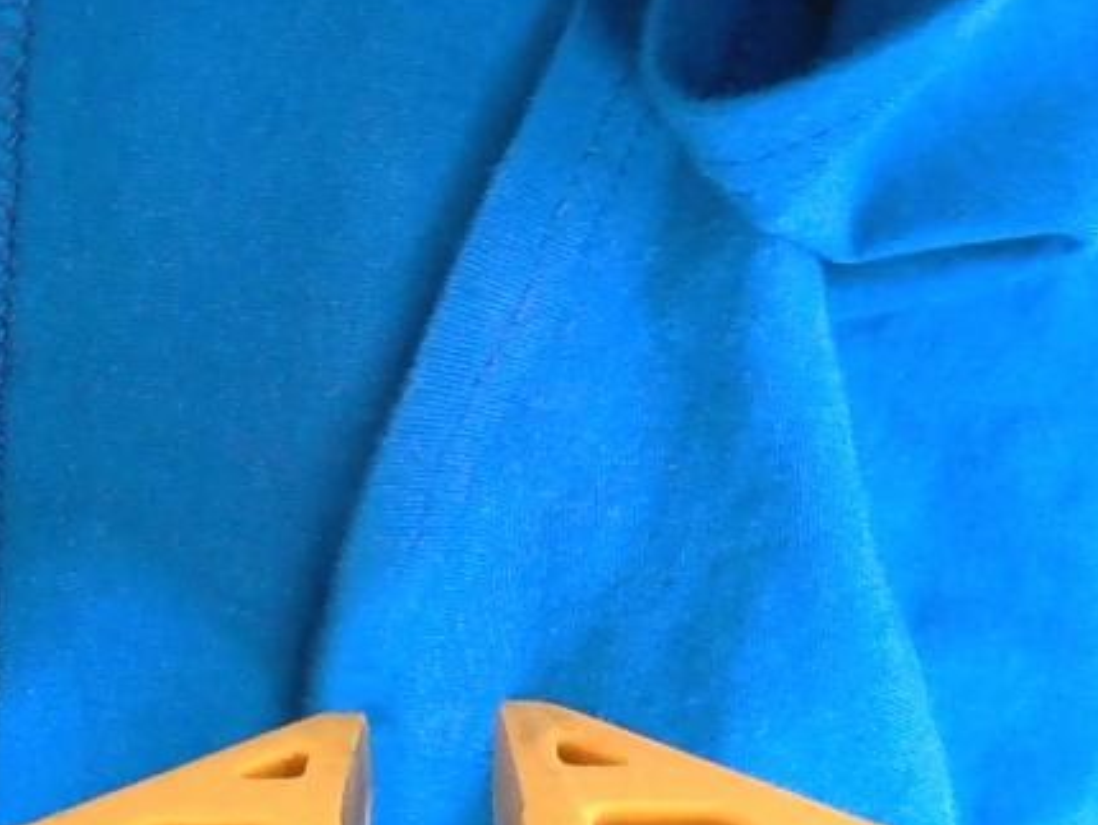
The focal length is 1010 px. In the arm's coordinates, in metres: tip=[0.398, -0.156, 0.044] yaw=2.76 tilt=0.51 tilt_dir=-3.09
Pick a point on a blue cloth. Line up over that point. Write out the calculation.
Blue cloth: pixel (443, 243)
Spot straight below the gripper: (354, 668)
Gap right in the picture ≈ 0.014 m
Gap up in the picture ≈ 0.045 m
Picture right, in the arm's axes = (cos(yaw), sin(yaw)) = (cos(2.76), sin(2.76)) = (-0.928, 0.372)
Picture up, in the arm's axes = (-sin(yaw), cos(yaw)) = (-0.372, -0.928)
Move = gap right · picture right + gap up · picture up = 0.014 · (-0.928, 0.372) + 0.045 · (-0.372, -0.928) = (-0.030, -0.037) m
Target = tip + move = (0.398, -0.156) + (-0.030, -0.037) = (0.368, -0.193) m
Length of the move = √((-0.030)² + (-0.037)²) = 0.048 m
Already lined up (within 0.02 m)? 0.048 ≥ 0.02, so no
